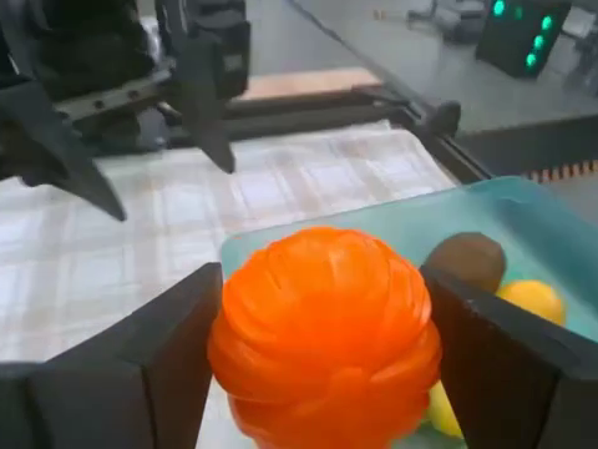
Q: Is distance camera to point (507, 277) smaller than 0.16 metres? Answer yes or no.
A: no
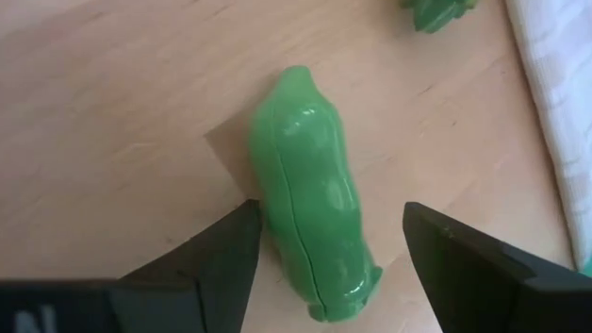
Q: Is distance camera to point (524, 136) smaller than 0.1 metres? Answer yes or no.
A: no
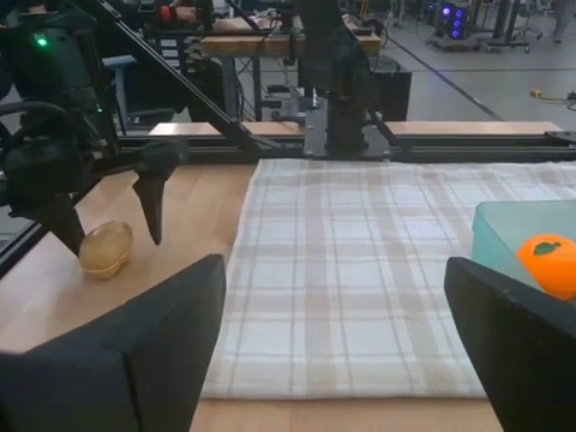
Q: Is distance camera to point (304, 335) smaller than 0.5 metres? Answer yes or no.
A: yes
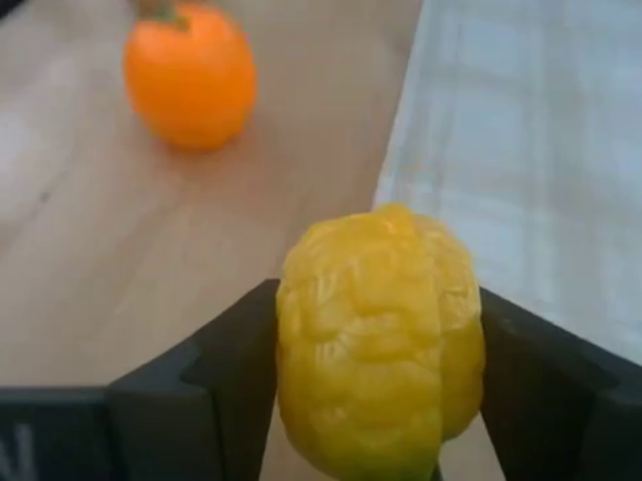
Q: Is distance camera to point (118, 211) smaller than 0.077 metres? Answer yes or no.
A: no
